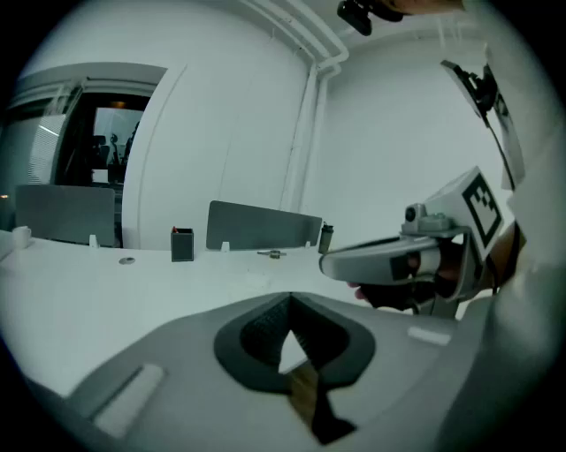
Q1. What's the distance from my viewpoint to the point at (177, 305)? Roughly is fine.
A1. Estimated at 25 cm.

Q2. How far away does the point at (291, 198) sit from the point where this was shot? Roughly is fine.
A2. It's roughly 103 cm from the lens.

Q3. How far does the camera sit from the point at (347, 188)? Roughly is fine.
A3. The camera is 99 cm from the point at (347, 188).

Q4. Can you tell how far the point at (192, 186) is from the camera? Roughly is fine.
A4. I'd say 67 cm.

Q5. Give me the depth of the point at (292, 159). Roughly is fine.
A5. 103 cm, roughly.

Q6. How far back from the lens is the point at (206, 156)? Roughly is fine.
A6. Around 68 cm.

Q7. Are the camera and the point at (195, 145) separated by more than 100 cm? Write 1 for yes and 0 for no.
A7. 0

Q8. how far is the point at (347, 188) from the point at (292, 159) in real life
Roughly is fine.
A8. I'd say 51 cm.

